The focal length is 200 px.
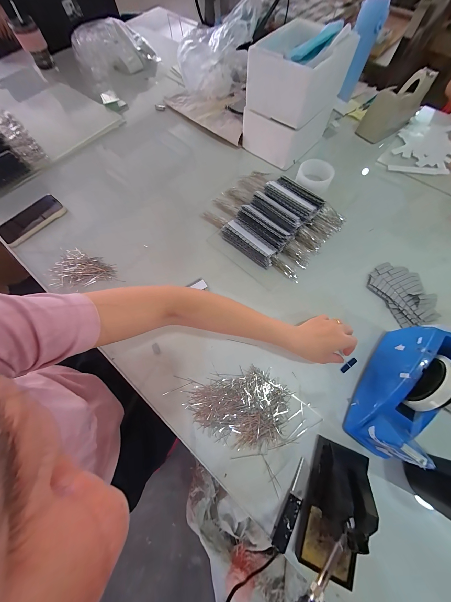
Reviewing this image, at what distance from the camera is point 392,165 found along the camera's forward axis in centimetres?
58.7

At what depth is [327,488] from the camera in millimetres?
311

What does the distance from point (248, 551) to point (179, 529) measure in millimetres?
541

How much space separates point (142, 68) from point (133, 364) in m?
1.081

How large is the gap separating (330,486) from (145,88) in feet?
4.448

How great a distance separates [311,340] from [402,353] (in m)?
0.156

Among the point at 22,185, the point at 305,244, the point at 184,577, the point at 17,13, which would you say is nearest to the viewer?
the point at 305,244

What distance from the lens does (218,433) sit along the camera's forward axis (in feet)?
1.141

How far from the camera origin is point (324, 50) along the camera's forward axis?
0.444m

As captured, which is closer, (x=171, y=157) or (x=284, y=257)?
(x=284, y=257)

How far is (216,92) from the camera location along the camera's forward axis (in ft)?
2.311

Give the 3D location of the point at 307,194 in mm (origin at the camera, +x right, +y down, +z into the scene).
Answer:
(202, -260, 492)

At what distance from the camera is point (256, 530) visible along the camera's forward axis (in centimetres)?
57.3

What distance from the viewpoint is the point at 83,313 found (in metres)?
0.210

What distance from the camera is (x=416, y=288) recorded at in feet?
1.436

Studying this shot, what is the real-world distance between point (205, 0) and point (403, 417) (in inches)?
92.73

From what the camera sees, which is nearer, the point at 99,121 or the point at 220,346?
the point at 220,346

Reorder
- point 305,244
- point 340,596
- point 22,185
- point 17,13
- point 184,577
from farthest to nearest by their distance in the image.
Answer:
point 184,577, point 17,13, point 22,185, point 305,244, point 340,596

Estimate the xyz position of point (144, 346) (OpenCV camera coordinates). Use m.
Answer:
(-0.164, 0.091, 0.407)

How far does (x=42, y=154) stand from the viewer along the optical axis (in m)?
0.560

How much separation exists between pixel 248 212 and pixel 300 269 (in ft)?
0.582

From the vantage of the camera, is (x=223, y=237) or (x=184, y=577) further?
(x=184, y=577)

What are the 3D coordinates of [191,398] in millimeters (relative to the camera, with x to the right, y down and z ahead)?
(-62, 179, 370)
